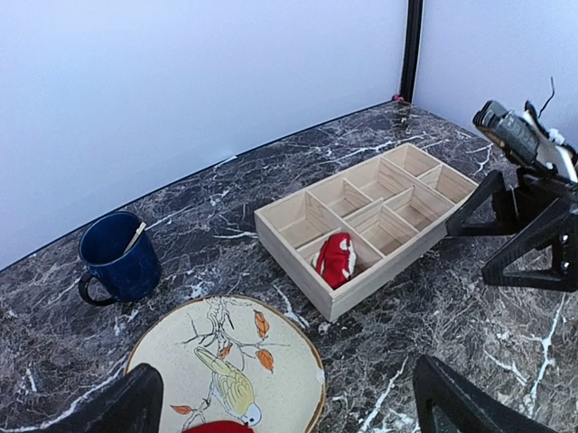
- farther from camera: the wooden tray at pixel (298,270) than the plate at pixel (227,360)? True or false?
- True
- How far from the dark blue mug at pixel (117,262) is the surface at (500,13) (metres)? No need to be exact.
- 0.89 m
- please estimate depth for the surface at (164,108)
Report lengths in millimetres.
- 487 mm
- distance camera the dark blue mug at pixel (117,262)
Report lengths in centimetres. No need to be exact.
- 31 cm
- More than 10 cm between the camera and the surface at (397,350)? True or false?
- True
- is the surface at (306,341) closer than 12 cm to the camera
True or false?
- False
